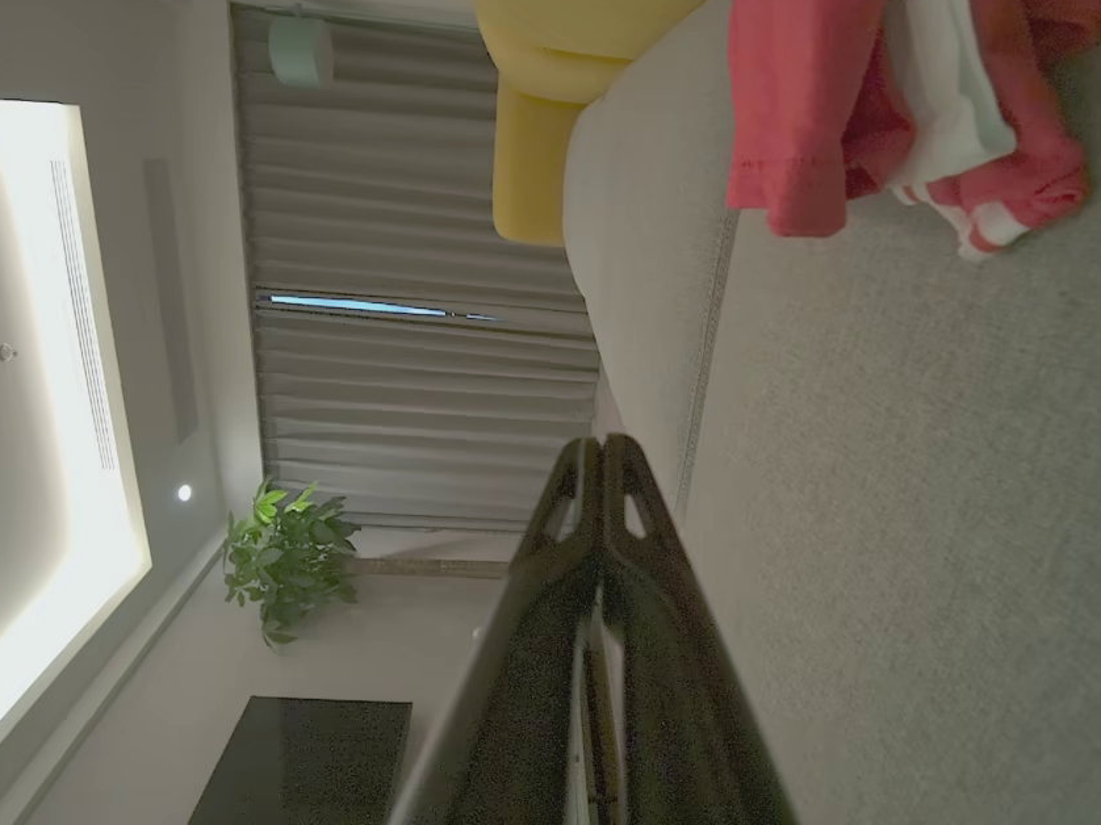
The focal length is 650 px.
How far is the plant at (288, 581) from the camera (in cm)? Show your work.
True span ≈ 79.0 cm
Edge pixels: (286, 643), (291, 492)
Span in pixels = √((291 − 286)² + (643 − 492)²) = 151 px
Depth = focal length × true span / span in pixels = 650 × 79.0 / 151 = 340.1 cm
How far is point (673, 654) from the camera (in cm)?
6.4
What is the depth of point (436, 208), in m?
3.57
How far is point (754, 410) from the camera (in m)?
0.31
